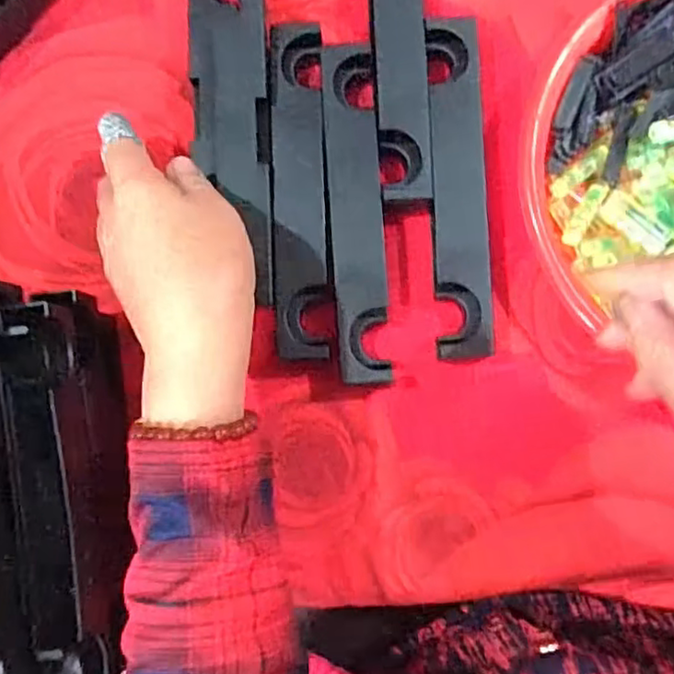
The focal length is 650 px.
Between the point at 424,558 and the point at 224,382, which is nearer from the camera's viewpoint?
the point at 224,382

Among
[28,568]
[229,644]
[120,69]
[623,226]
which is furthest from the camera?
[120,69]

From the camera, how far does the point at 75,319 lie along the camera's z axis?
0.337 meters

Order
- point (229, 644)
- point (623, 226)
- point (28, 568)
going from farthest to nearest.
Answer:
point (623, 226)
point (28, 568)
point (229, 644)

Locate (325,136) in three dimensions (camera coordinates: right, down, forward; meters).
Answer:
(-0.007, -0.115, 0.377)

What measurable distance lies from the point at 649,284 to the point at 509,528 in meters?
0.171

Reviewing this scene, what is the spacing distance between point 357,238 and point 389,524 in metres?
0.163

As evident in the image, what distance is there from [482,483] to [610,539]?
80 mm

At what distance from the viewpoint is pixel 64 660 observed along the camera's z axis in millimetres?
305

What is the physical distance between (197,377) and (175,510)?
0.055m

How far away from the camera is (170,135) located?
411 millimetres

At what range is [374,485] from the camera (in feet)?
1.228

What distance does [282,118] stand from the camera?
0.379 m

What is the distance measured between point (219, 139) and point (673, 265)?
9.73 inches

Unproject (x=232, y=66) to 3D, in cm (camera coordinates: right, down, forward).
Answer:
(-5.9, -15.4, 37.3)

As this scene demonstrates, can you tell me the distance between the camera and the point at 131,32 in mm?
426

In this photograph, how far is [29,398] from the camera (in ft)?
1.038

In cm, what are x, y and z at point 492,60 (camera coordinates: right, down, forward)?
(9.5, -17.0, 40.1)

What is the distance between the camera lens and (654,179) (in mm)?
360

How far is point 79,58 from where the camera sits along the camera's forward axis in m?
0.428

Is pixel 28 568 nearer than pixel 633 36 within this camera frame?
Yes

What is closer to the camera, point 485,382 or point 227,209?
point 227,209

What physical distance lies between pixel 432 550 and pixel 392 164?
0.730 ft
